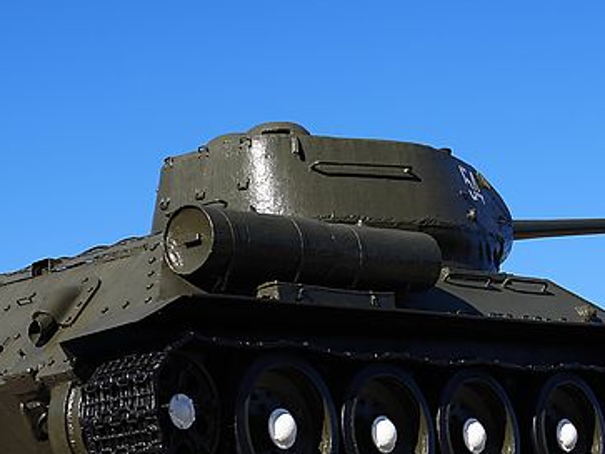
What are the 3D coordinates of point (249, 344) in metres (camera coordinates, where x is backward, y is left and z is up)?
(-13.92, 0.42, -0.92)

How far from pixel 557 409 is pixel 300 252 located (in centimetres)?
338

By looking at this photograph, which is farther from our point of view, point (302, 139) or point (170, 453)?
point (302, 139)

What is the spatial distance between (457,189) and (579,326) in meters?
2.19

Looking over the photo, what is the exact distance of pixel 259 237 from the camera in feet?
46.9

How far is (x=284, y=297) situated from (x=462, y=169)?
4.40 m

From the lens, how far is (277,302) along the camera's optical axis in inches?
555

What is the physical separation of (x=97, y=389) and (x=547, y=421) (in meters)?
4.48

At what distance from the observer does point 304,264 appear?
47.9 feet

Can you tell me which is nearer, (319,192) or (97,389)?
(97,389)

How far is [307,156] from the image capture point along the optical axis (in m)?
17.0

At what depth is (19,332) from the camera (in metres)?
16.2

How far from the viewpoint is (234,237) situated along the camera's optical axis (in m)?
14.1

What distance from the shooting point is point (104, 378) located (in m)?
14.0

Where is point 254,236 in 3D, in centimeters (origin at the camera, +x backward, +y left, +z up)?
(-1426, 39, -7)

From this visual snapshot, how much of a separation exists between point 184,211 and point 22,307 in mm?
3016

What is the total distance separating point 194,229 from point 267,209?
2540mm

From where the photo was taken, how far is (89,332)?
46.6ft

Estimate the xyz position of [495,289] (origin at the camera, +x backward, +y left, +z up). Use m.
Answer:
(-16.75, -1.83, -0.59)

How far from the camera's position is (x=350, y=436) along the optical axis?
14.4 m
